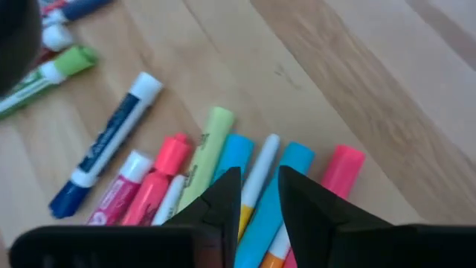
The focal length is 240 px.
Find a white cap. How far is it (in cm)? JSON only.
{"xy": [136, 167], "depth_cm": 16.3}
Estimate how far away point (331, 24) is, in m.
0.18
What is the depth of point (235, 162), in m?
0.15
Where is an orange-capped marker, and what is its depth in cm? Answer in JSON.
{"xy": [175, 148], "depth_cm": 16.3}
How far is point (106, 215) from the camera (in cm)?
16.0
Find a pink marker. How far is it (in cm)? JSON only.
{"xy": [117, 197], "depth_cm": 16.2}
